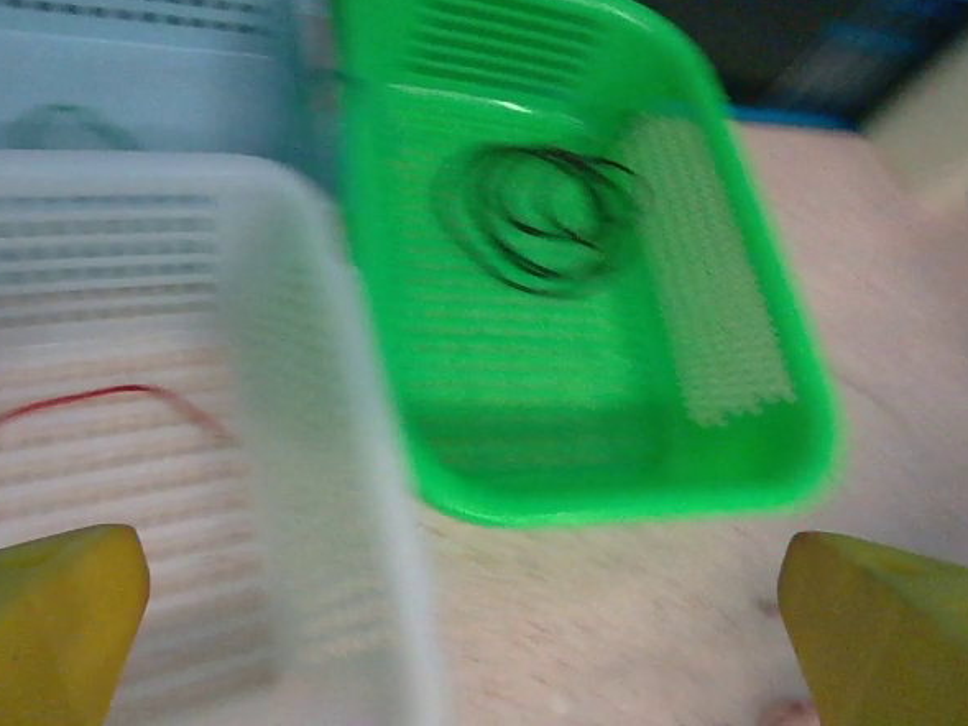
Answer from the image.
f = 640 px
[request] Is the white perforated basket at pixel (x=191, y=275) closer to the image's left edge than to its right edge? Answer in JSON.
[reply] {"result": "yes"}
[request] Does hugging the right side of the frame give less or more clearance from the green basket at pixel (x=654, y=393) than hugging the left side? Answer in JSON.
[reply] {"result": "less"}
